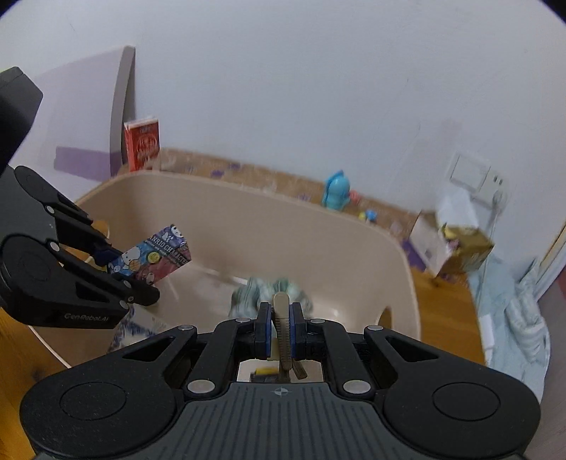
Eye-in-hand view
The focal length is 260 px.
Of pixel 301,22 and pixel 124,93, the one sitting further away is pixel 124,93.
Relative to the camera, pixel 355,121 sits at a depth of 44cm.
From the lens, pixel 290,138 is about 50cm away.
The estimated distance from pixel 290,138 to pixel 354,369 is 50cm.
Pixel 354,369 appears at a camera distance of 6cm.
